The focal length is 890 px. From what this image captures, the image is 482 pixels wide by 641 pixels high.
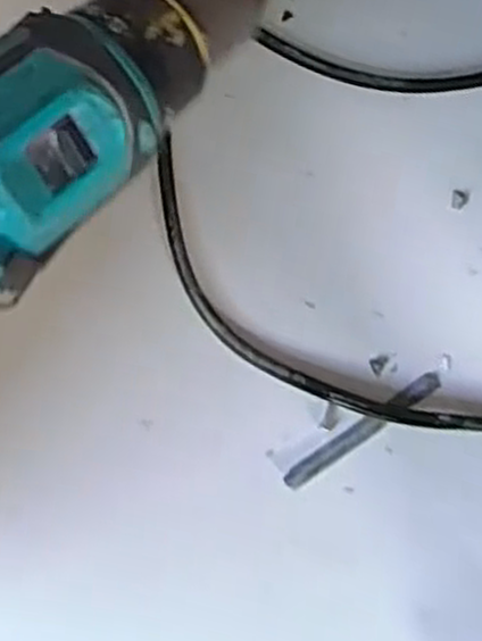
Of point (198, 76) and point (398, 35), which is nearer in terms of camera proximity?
point (198, 76)

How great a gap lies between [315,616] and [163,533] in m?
0.085

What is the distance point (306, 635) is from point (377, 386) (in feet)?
0.412

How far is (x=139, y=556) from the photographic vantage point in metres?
0.483

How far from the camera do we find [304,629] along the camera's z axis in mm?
483

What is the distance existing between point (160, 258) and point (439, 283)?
150 mm

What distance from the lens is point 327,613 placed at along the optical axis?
482 mm

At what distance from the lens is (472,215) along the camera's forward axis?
49.0cm

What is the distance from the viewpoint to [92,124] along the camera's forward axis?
0.781ft

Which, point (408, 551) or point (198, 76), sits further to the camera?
point (408, 551)

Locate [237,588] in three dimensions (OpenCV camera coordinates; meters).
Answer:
(-0.003, 0.131, 0.487)

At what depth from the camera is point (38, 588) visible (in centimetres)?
48.2

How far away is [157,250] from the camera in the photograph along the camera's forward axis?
0.474m

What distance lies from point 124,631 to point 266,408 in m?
0.130

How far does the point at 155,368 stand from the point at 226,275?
2.41 inches

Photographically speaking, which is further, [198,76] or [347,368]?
[347,368]

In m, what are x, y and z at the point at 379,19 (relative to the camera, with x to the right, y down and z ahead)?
(0.079, -0.171, 0.489)

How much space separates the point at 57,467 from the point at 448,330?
217 millimetres

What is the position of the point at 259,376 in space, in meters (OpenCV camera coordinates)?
(0.009, 0.027, 0.482)

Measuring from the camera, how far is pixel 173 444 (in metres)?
0.480

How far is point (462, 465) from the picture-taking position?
48.7 cm
